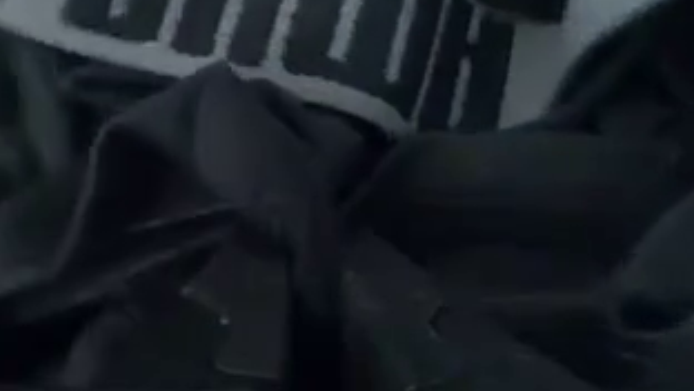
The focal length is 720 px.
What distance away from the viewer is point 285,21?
5.26 inches

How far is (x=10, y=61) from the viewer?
0.132 m

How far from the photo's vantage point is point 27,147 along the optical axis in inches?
5.20

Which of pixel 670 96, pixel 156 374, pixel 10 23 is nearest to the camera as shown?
pixel 156 374

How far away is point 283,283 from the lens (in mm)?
80

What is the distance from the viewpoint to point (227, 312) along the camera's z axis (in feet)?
0.235

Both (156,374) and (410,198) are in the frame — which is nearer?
(156,374)

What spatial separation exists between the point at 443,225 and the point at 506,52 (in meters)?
0.042

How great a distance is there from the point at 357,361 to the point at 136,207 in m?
0.057

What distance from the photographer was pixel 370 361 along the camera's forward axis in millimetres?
74

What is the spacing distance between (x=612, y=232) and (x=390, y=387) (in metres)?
0.087

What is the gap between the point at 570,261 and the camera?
0.463ft

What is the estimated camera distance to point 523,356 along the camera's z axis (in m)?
0.069

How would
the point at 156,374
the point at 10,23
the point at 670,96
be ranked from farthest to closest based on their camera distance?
1. the point at 670,96
2. the point at 10,23
3. the point at 156,374

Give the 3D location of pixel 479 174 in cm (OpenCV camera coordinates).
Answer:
(2.3, -0.4, 13.4)

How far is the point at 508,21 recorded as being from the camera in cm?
15.1

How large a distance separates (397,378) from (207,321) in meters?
0.018

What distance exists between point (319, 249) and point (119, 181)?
0.145ft

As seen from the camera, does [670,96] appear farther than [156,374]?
Yes

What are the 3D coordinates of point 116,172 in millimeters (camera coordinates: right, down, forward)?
(-39, -4, 117)

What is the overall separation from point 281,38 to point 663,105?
79 mm

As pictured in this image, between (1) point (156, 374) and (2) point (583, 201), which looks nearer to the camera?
(1) point (156, 374)

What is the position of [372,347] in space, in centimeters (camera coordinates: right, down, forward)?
(0.2, 1.5, 7.3)
